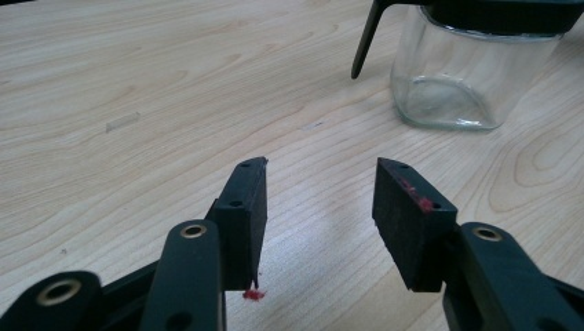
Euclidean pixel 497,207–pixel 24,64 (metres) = 0.357
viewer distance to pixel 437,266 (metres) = 0.075
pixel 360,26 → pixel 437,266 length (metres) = 0.298
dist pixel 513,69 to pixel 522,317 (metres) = 0.170
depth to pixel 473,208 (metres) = 0.158
